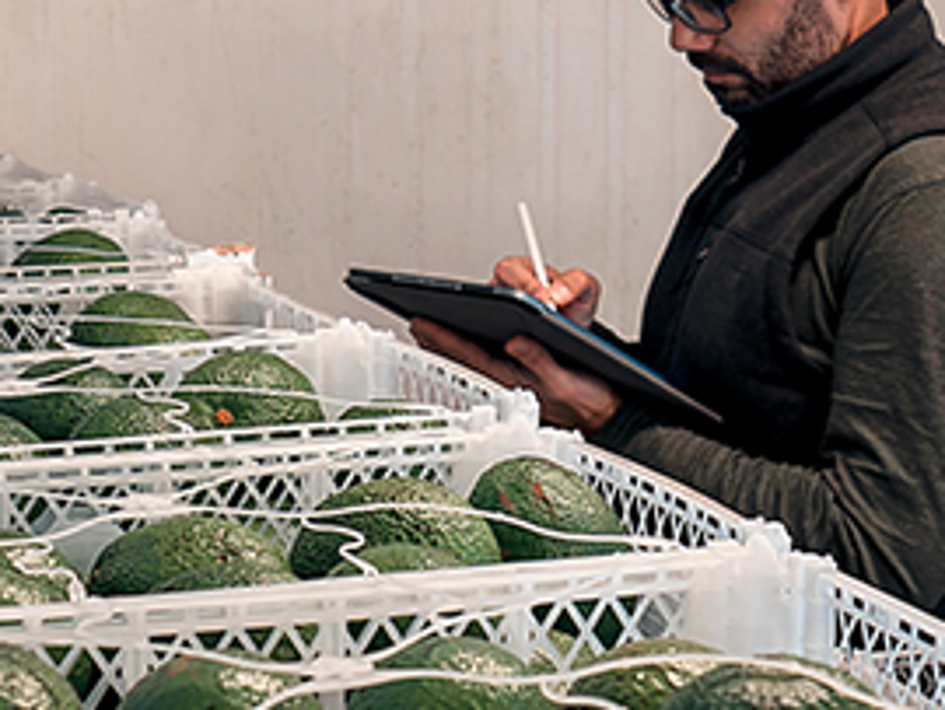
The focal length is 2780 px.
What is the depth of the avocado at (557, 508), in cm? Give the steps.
Opposite edges: (471, 505), (611, 506)
Actual size: about 8.8 cm
Size in pixels = sqrt((611 - 471)^2 + (506 - 505)^2) = 140 px
Depth = focal length * actual size / size in pixels = 2780 * 8.8 / 140 = 174.7 cm
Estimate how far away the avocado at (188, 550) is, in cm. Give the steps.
Opposite edges: (87, 578), (290, 560)
Actual size: about 11.8 cm
Size in pixels = sqrt((290 - 87)^2 + (578 - 560)^2) = 204 px
Depth = focal length * actual size / size in pixels = 2780 * 11.8 / 204 = 160.8 cm
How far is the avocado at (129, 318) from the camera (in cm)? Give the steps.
Opposite edges: (69, 331), (201, 327)
Actual size: about 11.1 cm
Size in pixels = sqrt((201 - 69)^2 + (331 - 327)^2) = 132 px
Depth = focal length * actual size / size in pixels = 2780 * 11.1 / 132 = 233.8 cm
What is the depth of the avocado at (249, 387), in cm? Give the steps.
Opposite edges: (174, 397), (314, 390)
Actual size: about 10.3 cm
Size in pixels = sqrt((314 - 174)^2 + (397 - 390)^2) = 140 px
Depth = focal length * actual size / size in pixels = 2780 * 10.3 / 140 = 204.5 cm
